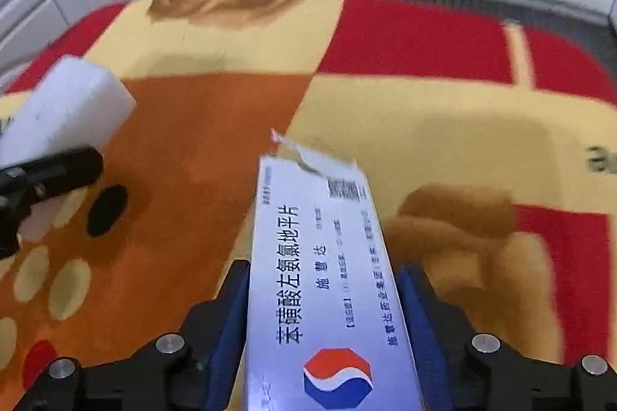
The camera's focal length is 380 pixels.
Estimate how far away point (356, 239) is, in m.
0.123
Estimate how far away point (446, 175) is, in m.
0.178
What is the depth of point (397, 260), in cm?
15.8
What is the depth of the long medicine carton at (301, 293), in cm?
10.6
